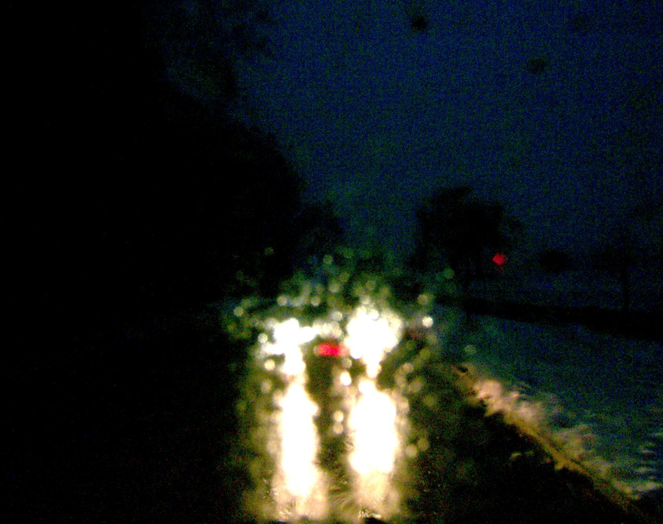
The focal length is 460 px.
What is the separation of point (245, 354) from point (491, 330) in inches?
249

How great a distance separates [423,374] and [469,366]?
0.76 meters

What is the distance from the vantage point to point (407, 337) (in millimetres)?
12676

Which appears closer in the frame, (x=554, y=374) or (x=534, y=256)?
(x=554, y=374)

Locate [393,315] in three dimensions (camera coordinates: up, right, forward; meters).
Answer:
(-2.26, 2.57, 19.51)

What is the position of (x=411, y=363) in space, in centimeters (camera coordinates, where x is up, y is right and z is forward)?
(-200, 155, 911)

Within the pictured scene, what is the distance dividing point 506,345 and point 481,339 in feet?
3.32

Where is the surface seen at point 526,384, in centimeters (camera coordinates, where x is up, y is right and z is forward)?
(-170, 268, 652)

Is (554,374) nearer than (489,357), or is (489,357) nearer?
(554,374)

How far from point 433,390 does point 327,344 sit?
175 centimetres

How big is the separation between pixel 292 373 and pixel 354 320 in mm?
1612

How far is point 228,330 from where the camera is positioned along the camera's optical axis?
14482 millimetres

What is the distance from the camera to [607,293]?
24176 millimetres

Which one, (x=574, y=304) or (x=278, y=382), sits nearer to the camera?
(x=278, y=382)

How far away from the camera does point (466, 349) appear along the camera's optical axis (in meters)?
9.47

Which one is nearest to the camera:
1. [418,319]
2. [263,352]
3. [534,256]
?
[263,352]

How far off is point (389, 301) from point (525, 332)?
18.0 meters

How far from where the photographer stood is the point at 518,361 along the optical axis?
26.5 ft

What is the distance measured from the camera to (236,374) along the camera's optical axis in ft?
27.9

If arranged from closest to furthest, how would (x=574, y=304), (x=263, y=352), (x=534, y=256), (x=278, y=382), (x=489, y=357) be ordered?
1. (x=278, y=382)
2. (x=489, y=357)
3. (x=263, y=352)
4. (x=574, y=304)
5. (x=534, y=256)

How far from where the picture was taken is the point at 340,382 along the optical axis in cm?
765

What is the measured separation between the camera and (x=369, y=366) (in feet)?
25.8

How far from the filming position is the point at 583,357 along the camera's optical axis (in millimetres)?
8006
